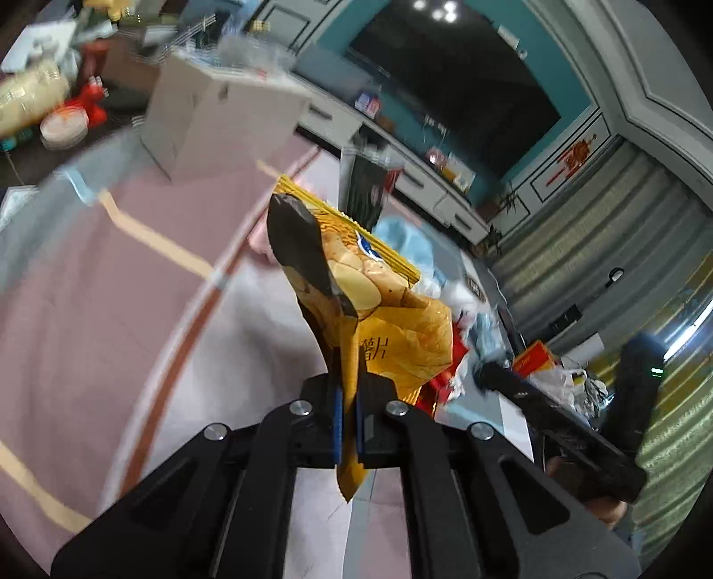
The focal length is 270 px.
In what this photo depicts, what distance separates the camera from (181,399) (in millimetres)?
130

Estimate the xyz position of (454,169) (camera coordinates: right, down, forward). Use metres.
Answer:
(0.896, -0.979, 2.011)

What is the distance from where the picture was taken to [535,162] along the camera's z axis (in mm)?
1910

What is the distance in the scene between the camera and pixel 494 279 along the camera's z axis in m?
2.58

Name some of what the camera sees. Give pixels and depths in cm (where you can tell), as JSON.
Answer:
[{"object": "white cabinet", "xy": [214, 112], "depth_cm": 19.0}, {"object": "yellow chip bag", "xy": [383, 321], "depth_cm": 13.0}, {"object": "cluttered dark table", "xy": [45, 129]}]

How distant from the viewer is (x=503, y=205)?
221.3 centimetres

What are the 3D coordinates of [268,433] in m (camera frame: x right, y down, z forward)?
(-0.021, 0.040, 0.066)

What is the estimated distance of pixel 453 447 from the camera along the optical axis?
6.6cm

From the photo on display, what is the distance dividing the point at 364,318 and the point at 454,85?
2.19 meters

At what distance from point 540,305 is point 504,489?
2.64 m

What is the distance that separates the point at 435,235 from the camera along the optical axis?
24.26 inches

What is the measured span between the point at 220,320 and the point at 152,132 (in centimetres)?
22.2

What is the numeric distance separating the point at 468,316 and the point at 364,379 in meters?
0.27

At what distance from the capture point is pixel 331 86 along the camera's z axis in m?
1.45

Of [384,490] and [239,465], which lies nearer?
[239,465]

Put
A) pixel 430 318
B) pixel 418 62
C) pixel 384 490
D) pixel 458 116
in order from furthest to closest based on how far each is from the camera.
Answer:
pixel 458 116
pixel 418 62
pixel 384 490
pixel 430 318

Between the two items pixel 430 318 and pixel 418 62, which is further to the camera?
pixel 418 62

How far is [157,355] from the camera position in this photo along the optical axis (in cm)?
13.5
